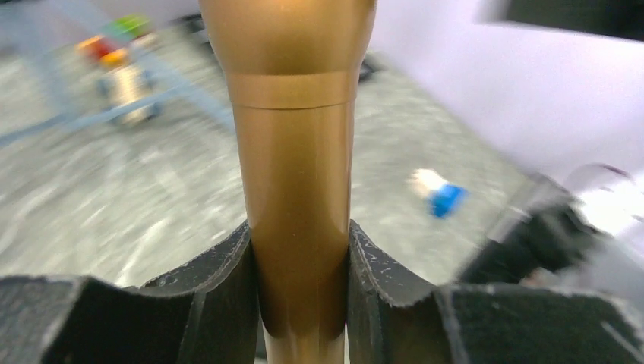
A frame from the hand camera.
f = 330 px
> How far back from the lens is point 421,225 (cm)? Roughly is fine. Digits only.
52
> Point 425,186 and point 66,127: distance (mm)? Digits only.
560
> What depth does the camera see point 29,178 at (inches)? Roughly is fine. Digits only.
16
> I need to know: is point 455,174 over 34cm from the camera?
Yes
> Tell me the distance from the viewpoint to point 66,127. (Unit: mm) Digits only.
456
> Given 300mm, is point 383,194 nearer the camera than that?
No
